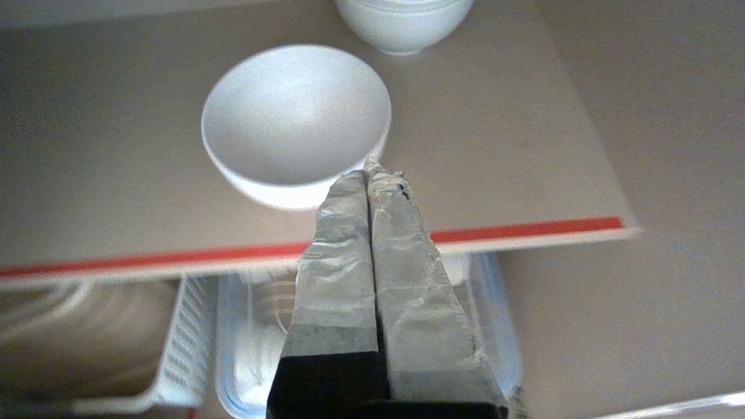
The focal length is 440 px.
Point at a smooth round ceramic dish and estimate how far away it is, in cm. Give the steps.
Position in the image: (399, 32)
Endpoints: (342, 17), (464, 18)
Size in pixels = sqrt((464 - 342)^2 + (18 - 17)^2) = 122 px
Real size ≈ 9.2 cm
Distance = focal length * real size / size in pixels = 440 * 9.2 / 122 = 33.2 cm
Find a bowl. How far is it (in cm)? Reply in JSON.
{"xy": [297, 111], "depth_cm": 31.4}
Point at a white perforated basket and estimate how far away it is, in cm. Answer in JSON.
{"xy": [173, 374], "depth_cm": 50.0}
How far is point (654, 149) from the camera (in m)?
0.239
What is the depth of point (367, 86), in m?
0.288
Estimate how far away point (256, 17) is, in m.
0.404
